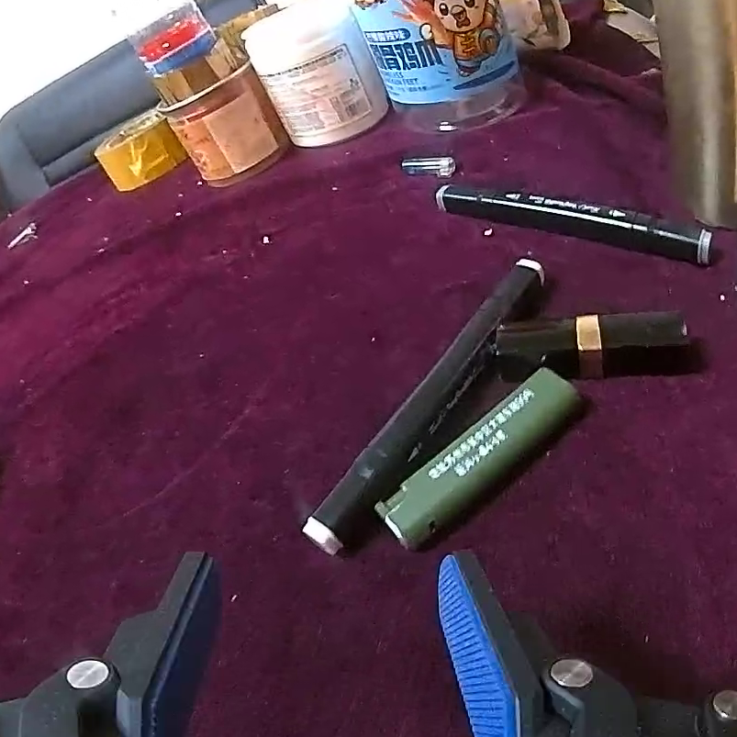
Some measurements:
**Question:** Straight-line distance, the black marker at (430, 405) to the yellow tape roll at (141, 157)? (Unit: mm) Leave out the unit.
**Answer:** 454

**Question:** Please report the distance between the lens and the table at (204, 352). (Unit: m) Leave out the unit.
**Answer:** 0.297

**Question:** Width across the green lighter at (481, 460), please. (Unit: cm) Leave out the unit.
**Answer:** 2.0

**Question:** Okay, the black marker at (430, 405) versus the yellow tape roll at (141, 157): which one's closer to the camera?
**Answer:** black marker

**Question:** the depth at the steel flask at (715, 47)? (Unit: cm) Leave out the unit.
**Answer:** 14.9

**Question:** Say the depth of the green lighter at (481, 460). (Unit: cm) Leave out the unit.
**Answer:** 17.8

